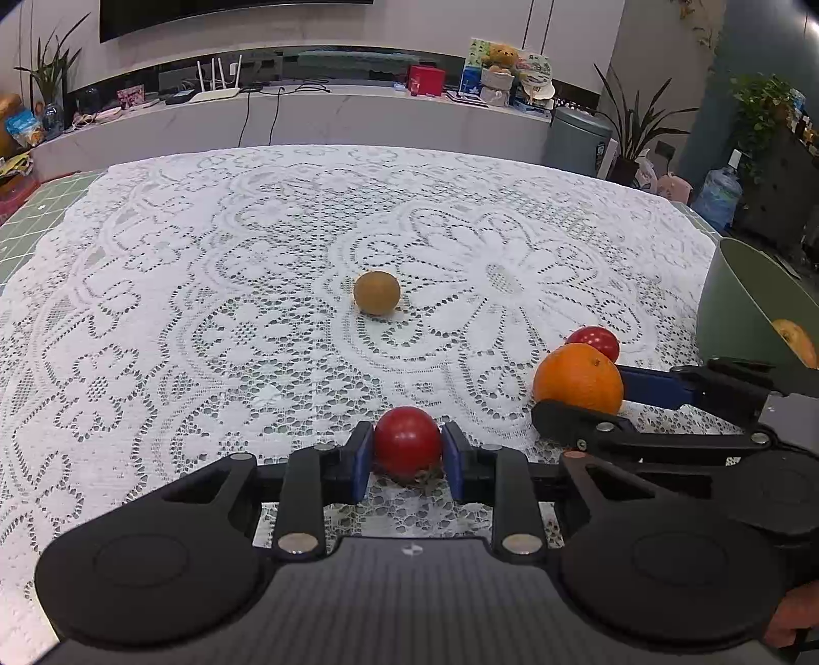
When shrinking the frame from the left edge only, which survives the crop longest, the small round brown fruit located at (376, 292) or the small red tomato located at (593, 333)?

The small red tomato

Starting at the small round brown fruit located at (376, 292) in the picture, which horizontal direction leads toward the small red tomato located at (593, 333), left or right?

Right

